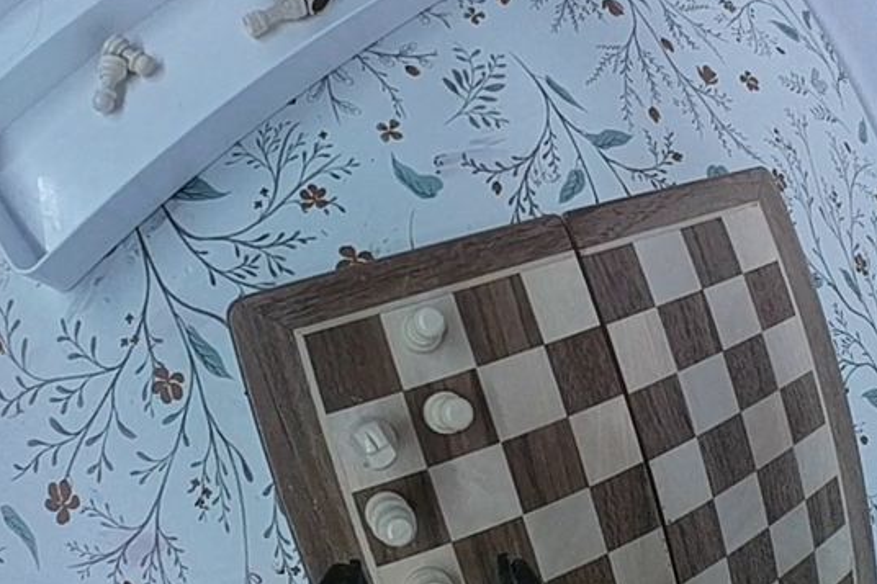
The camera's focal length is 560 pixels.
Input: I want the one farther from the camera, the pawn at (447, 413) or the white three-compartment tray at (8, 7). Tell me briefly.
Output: The white three-compartment tray, by depth.
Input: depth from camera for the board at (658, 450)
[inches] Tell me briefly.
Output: The board at (658, 450) sits about 9 in away.
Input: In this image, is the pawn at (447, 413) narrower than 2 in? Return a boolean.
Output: true
